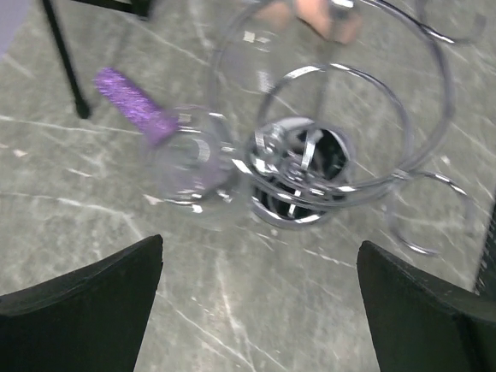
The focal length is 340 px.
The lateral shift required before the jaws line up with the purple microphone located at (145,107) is 15.8 centimeters left.
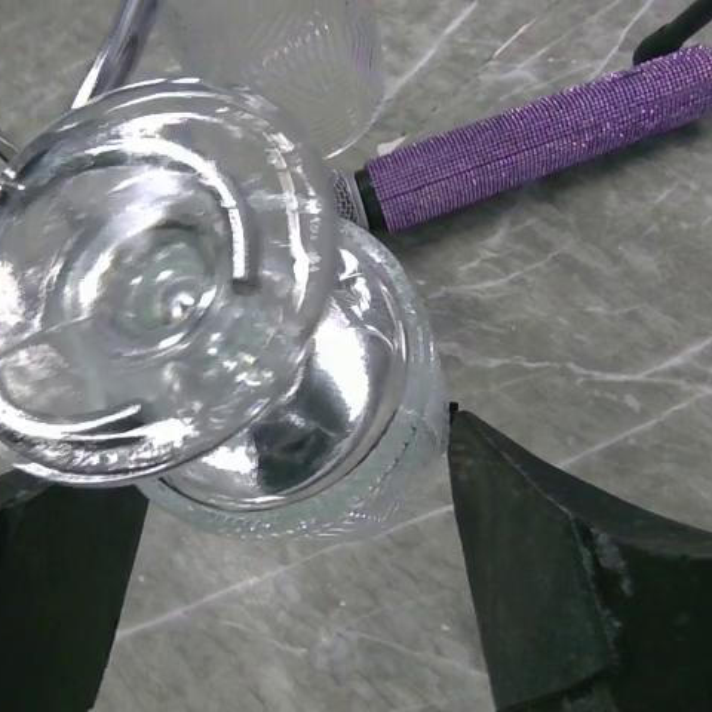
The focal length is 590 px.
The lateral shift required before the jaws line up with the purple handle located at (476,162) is 8.3 centimeters right.
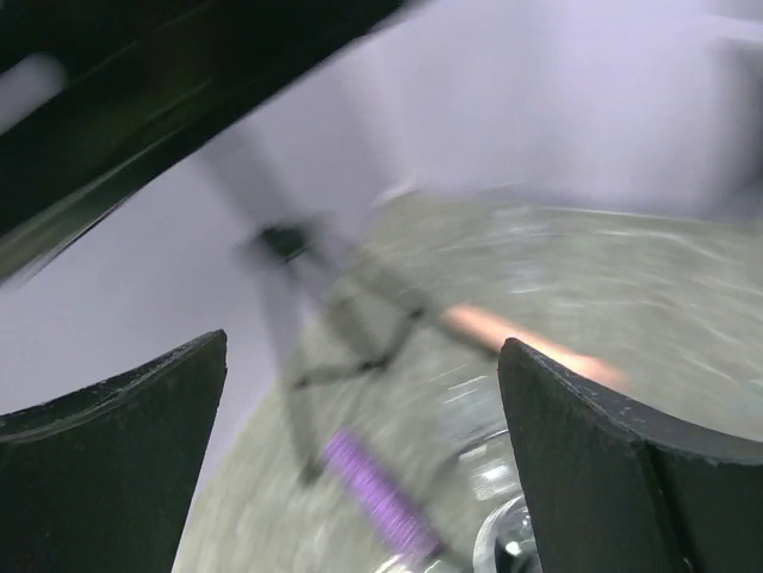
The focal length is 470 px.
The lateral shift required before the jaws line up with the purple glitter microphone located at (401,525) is 2.8 centimeters right.
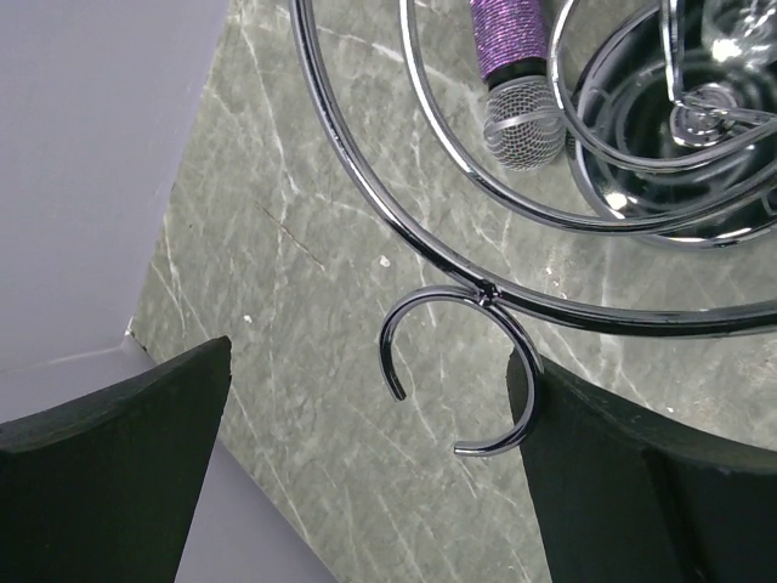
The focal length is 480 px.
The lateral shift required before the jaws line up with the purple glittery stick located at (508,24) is 7.5 centimeters right.
